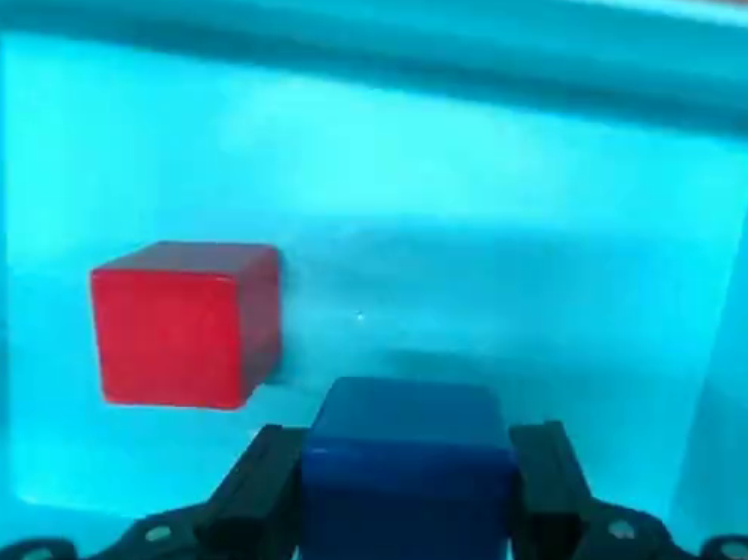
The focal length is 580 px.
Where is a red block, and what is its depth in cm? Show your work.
Position in the image: (183, 326)
Edges: (93, 325), (280, 325)
Apparent size = 280 - 93 = 187 px
Physical size: about 6.5 cm
Distance = focal length * physical size / apparent size = 580 * 6.5 / 187 = 20.2 cm
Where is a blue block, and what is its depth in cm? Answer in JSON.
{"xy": [404, 499], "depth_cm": 12.3}
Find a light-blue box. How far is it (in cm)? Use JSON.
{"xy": [476, 168], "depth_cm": 23.0}
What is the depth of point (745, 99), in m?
0.21
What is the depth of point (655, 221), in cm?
23.5
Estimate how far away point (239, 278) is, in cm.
19.1
